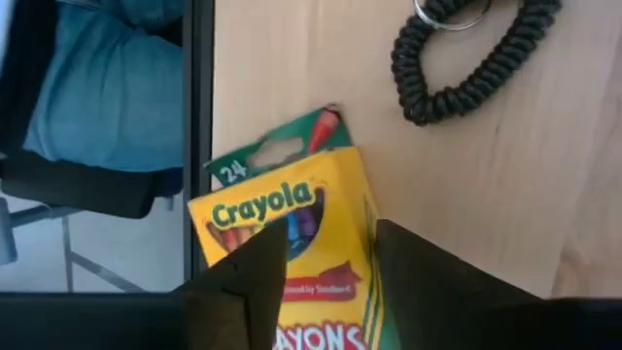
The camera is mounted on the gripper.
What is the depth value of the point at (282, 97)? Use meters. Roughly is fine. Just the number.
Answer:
0.14
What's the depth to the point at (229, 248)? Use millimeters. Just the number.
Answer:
125
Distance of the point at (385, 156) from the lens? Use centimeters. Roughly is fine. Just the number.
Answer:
12
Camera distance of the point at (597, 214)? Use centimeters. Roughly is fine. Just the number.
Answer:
10
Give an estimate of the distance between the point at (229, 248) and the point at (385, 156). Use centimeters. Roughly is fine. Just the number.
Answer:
7
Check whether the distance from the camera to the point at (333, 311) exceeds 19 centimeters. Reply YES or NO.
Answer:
NO.
